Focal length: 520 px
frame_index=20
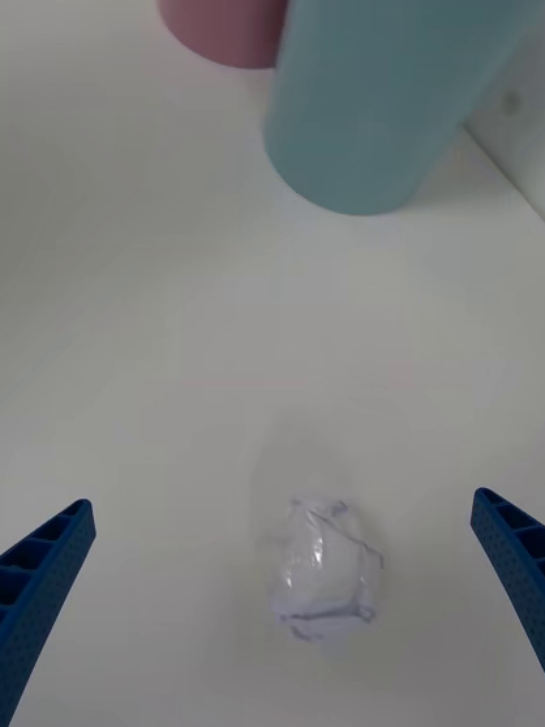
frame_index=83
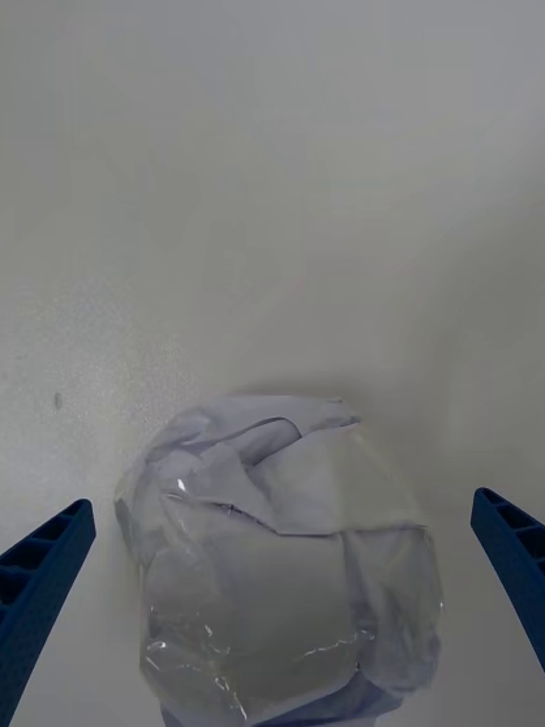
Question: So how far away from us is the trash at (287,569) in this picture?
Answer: It's 9.6 cm away.

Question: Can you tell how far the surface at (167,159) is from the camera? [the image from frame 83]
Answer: Depth: 15.8 cm.

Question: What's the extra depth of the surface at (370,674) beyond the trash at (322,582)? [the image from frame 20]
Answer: 4.7 cm behind.

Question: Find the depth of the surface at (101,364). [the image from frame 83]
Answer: I'd say 15.7 cm.

